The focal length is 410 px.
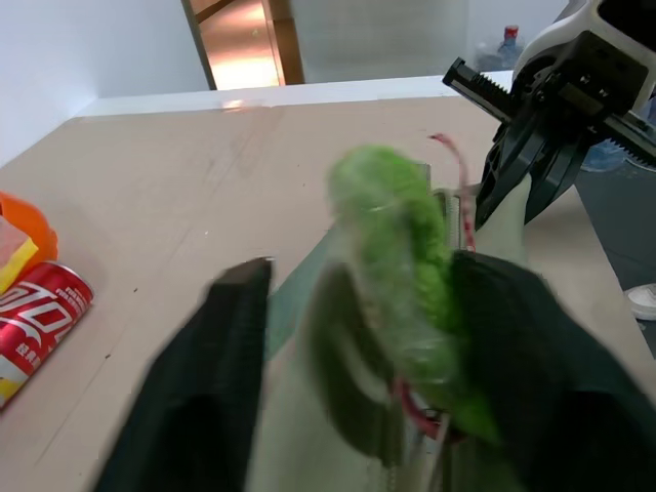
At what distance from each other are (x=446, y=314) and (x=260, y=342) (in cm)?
4.0

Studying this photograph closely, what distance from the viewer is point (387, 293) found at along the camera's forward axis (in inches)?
3.49

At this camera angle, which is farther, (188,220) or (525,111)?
(188,220)

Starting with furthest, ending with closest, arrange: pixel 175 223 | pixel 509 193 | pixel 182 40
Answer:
pixel 182 40, pixel 175 223, pixel 509 193

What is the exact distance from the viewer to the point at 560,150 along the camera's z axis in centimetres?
19.0

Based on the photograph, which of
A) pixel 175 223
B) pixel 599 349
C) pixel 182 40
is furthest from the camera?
pixel 182 40

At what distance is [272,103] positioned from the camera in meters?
0.62

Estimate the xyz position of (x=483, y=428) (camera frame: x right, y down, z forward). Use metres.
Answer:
(0.031, 0.037, 0.080)

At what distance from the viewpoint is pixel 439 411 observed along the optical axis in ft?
0.29

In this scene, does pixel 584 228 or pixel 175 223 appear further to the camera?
pixel 175 223

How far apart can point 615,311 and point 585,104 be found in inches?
6.74

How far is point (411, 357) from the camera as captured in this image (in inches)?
3.36

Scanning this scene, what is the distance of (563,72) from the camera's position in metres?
0.18

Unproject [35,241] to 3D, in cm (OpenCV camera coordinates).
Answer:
(-24.2, -0.4, 32.8)

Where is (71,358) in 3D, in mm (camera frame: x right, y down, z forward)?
(-196, 86, 303)

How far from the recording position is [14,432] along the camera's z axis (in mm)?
265

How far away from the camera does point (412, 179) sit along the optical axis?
96 mm

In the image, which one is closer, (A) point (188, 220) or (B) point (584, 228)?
(B) point (584, 228)

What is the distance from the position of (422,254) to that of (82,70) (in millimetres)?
838

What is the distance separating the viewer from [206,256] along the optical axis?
0.37m

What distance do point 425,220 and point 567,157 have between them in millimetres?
139

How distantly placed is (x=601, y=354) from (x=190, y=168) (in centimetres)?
49.4

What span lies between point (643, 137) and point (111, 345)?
35.8 centimetres
